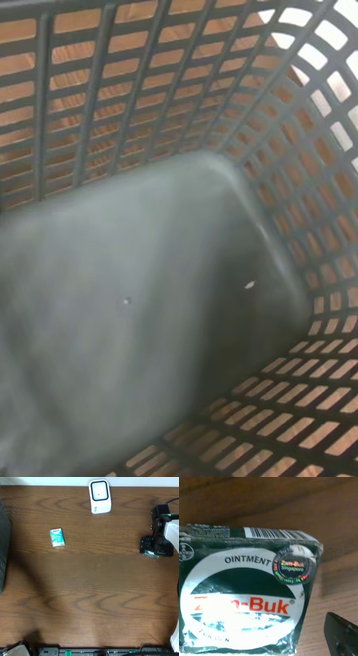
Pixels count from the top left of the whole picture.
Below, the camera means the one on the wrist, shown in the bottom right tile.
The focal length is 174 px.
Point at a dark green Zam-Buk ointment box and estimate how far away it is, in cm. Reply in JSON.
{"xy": [244, 594], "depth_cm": 7.8}
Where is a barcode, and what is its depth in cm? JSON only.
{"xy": [268, 532], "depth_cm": 8.0}
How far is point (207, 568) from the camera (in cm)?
7.3
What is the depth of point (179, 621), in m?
0.081
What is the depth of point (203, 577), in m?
0.074
